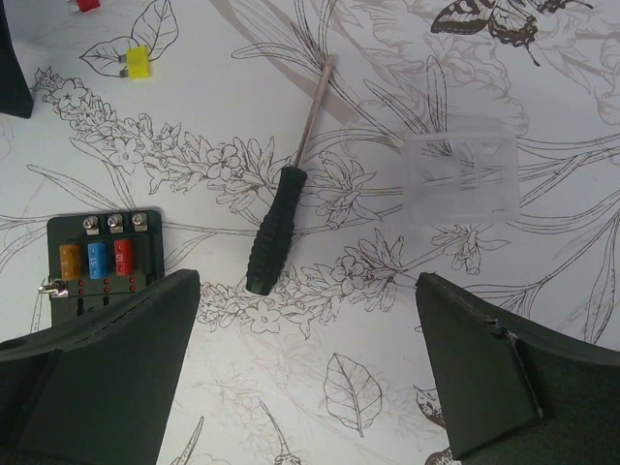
- Tell me the sideways offset of the red fuse at (123, 249) relative to the end effector. In cm, please. Digits only. Use signs: + is right.
= -9.6
- Looking at this frame, how far are the fingertips from the tiny blue fuse at (98, 259)? In cm, please. Digits only.
= 12.2
- What's the approach-axis offset to the red fuse at (123, 249) from the fingertips? In cm, please. Digits only.
= 4.2
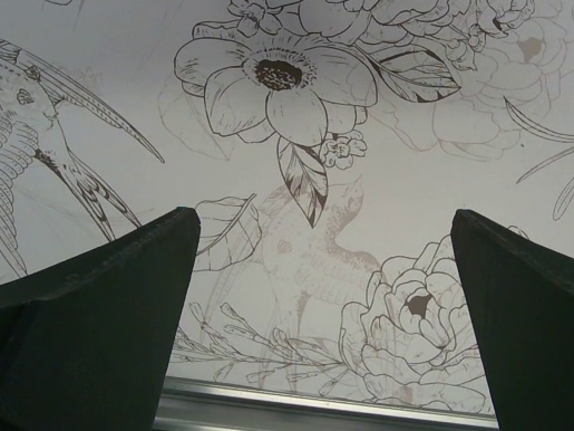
- Tell me the sideways offset of the big bloom at (300, 87) relative to the end effector. In cm, please. Digits only. Count right as positive.
= -0.8
- What's the approach-axis offset to the big bloom at (300, 87) from the fingertips? In cm, please. Digits only.
= 8.8
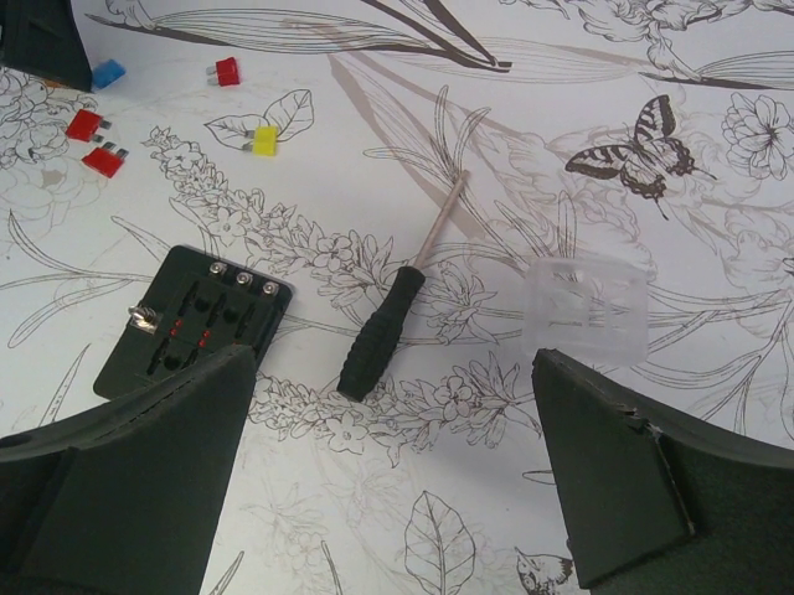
- Tell me the sideways offset of the tiny blue fuse at (108, 71) relative to the end effector. In cm, please. Digits only. Count right as positive.
= -17.4
- What's the approach-axis offset to the tiny blue fuse at (108, 71) from the fingertips? In cm, please. Digits only.
= 21.6
